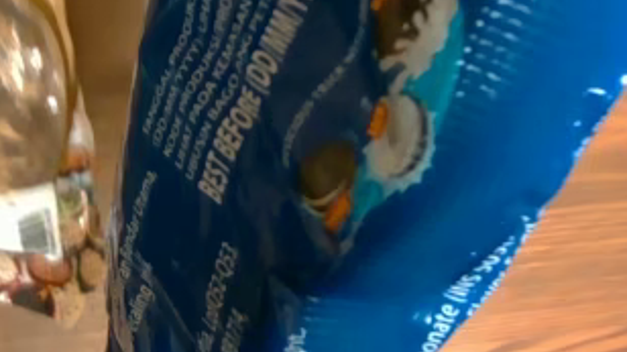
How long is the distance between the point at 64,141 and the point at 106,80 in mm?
49

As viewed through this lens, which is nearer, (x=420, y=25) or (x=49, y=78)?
(x=420, y=25)

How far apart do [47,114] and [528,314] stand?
0.283 m

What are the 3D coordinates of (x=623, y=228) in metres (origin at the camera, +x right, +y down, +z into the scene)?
(0.169, 0.028, 0.385)

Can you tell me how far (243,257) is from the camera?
63 millimetres

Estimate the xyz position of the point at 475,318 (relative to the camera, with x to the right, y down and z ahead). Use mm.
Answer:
(89, 79, 387)

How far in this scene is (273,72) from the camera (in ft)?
0.210

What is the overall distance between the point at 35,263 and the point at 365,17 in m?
0.258

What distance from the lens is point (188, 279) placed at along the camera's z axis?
0.227 ft

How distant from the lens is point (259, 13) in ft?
0.220

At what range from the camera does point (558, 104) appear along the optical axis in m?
0.053

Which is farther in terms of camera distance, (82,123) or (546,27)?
(82,123)

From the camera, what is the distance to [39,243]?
0.273m

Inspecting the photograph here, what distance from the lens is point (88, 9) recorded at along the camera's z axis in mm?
289

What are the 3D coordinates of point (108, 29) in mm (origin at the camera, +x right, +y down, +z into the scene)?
(-95, -68, 294)

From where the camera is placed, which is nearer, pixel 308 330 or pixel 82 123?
pixel 308 330

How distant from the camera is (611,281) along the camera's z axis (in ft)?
1.297

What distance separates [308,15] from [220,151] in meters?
0.017

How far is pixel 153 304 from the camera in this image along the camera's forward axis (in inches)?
2.84
